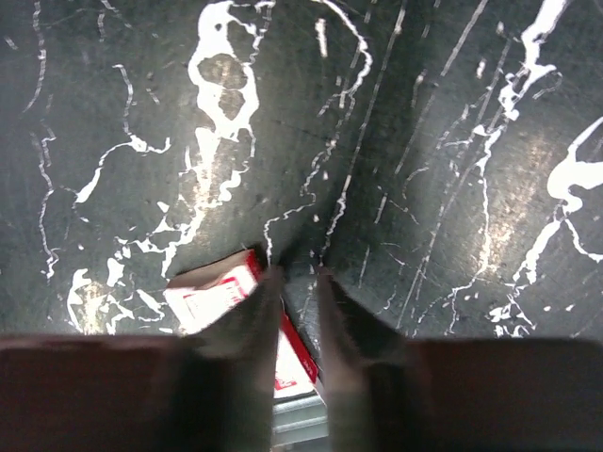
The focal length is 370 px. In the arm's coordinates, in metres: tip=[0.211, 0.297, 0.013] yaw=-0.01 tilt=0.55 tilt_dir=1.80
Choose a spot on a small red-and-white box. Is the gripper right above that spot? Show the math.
Small red-and-white box: pixel (211, 292)
Where the gripper would land: (302, 273)
Error right in the image ≈ -0.034 m
Error up in the image ≈ -0.004 m
Image right, in the arm's axes = (cos(yaw), sin(yaw)) = (cos(-0.01), sin(-0.01)) = (1.000, -0.010)
Image up, in the arm's axes = (-sin(yaw), cos(yaw)) = (0.010, 1.000)
Move = error right × image right + error up × image up = -0.034 × (1.000, -0.010) + (-0.004) × (0.010, 1.000) = (-0.034, -0.004) m
Goal = tip + move = (0.211, 0.297) + (-0.034, -0.004) = (0.177, 0.293) m
Distance to move = √((-0.034)² + (-0.004)²) = 0.034 m
Lined up (within 0.02 m)? 0.034 ≥ 0.02, so no
